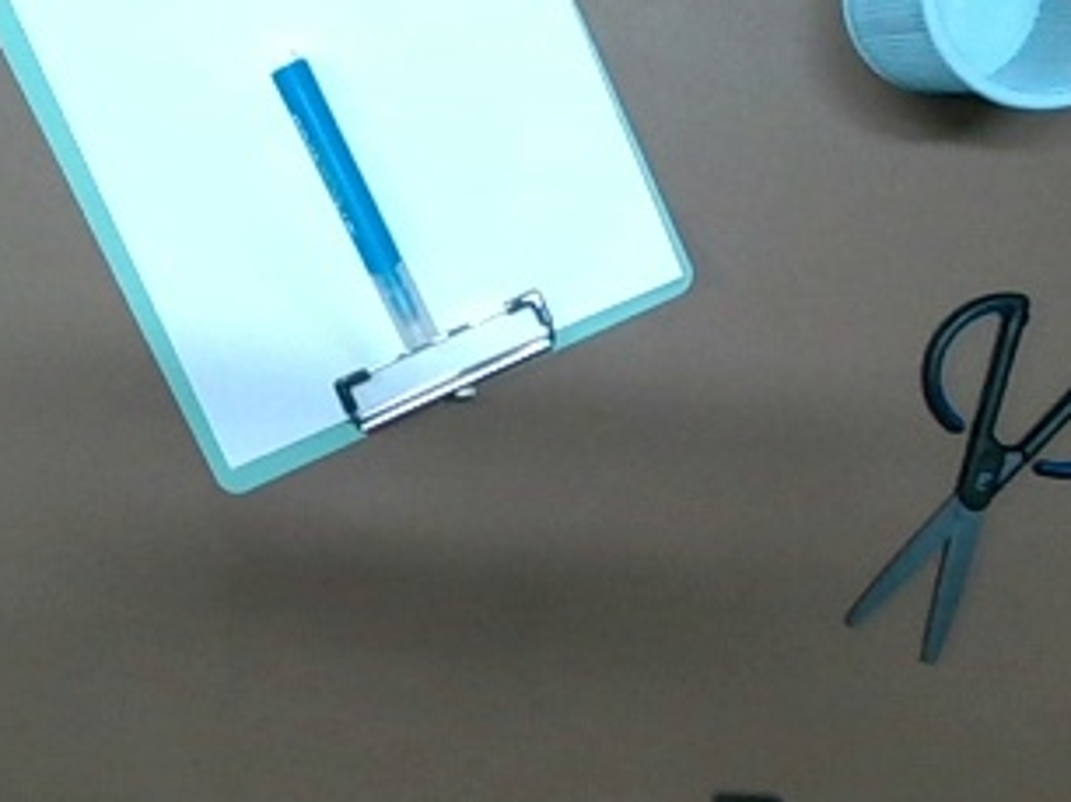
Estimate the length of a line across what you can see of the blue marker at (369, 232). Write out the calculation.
True size ≈ 12.8 cm
Edges: (288, 64), (424, 345)
Size in pixels = √((424 − 288)² + (345 − 64)²) = 312 px
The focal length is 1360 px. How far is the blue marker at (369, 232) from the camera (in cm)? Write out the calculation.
Distance from the camera = focal length × true size ÷ size in pixels = 1360 × 12.8 ÷ 312 = 55.8 cm
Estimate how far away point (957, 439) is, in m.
0.577
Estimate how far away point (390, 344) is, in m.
0.574
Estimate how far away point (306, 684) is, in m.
0.599
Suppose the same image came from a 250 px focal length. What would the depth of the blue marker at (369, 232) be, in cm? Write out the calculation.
Distance from the camera = focal length × true size ÷ size in pixels = 250 × 12.8 ÷ 312 = 10.3 cm
